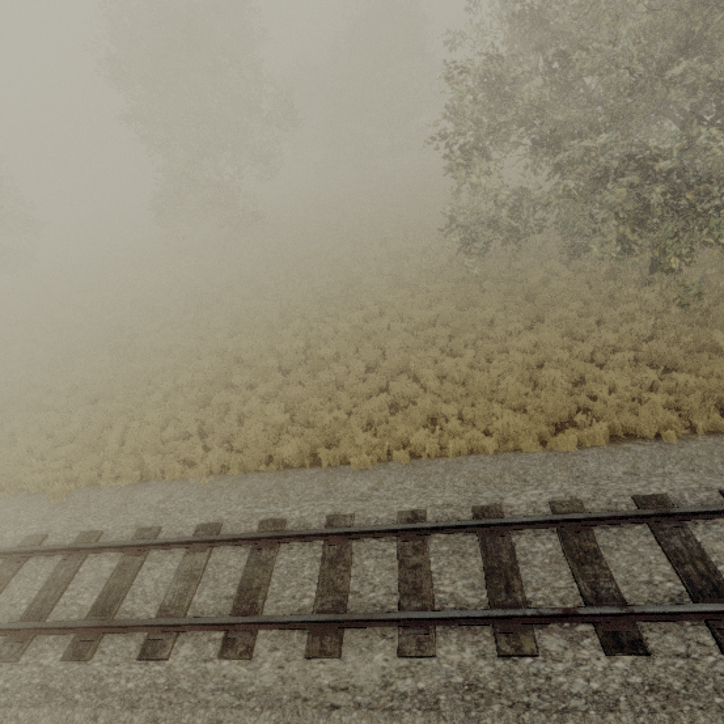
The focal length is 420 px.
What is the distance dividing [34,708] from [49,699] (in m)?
0.23

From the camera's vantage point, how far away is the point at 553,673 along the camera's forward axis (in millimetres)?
5467

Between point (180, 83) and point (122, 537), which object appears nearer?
point (122, 537)

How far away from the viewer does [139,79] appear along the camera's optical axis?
82.1ft

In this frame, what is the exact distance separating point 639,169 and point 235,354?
13.5m

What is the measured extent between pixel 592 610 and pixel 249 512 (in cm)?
633

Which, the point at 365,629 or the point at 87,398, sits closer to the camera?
the point at 365,629

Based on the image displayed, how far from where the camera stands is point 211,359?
49.8 ft

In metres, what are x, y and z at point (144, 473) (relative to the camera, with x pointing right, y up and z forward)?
(-5.76, -2.96, 11.06)

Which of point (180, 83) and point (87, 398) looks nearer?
point (87, 398)

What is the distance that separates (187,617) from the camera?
23.1 feet

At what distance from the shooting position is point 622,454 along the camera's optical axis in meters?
8.41

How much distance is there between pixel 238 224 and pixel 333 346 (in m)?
19.9

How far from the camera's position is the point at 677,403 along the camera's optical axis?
970 cm

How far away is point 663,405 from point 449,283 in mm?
9242

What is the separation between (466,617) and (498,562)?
1.13 meters

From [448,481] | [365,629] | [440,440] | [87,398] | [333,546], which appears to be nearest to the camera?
[365,629]

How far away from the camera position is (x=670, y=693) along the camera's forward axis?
5.13 metres

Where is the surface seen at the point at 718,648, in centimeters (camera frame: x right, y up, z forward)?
(460, -371, 536)

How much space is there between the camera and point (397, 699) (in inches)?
221

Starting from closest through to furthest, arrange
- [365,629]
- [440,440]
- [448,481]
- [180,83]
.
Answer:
1. [365,629]
2. [448,481]
3. [440,440]
4. [180,83]

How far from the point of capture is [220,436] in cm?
1190

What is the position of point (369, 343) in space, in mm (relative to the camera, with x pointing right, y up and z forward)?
(267, 619, 14417)
